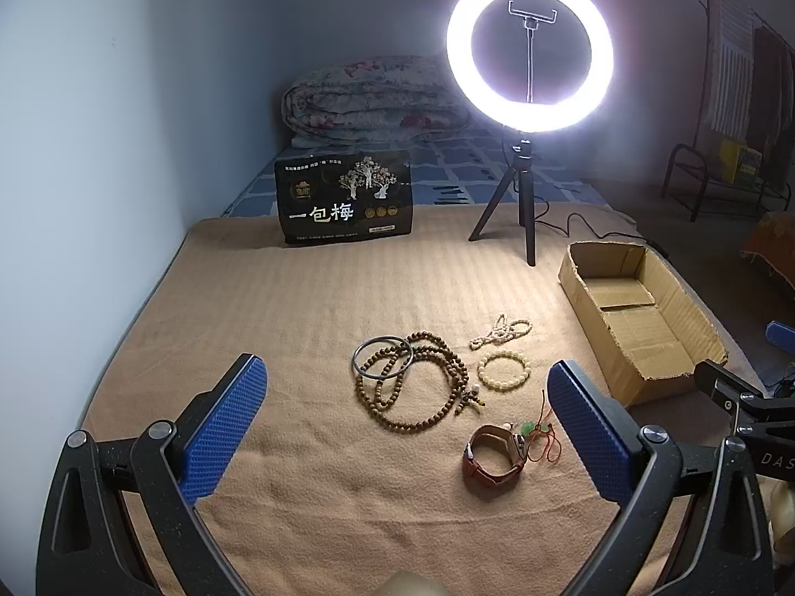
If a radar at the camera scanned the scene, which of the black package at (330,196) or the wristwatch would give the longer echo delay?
The black package.
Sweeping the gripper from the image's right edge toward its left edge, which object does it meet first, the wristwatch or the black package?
The wristwatch.
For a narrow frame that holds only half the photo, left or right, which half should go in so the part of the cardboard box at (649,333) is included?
Right.
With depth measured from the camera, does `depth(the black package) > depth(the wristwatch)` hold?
Yes.
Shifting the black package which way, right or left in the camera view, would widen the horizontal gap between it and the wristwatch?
Left.
